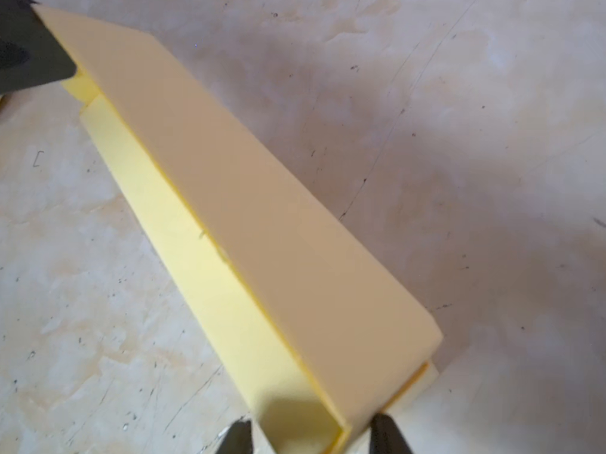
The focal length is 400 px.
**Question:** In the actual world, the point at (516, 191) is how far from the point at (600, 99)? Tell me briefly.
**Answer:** Around 5.7 cm, point to point.

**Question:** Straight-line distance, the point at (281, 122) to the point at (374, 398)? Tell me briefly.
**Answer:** 19.1 cm

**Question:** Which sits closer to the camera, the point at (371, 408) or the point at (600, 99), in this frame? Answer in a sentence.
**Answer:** I'd say the point at (371, 408).

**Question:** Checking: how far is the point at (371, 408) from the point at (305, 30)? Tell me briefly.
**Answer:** approx 23.7 cm

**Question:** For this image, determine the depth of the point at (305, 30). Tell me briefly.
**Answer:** 26.2 cm.

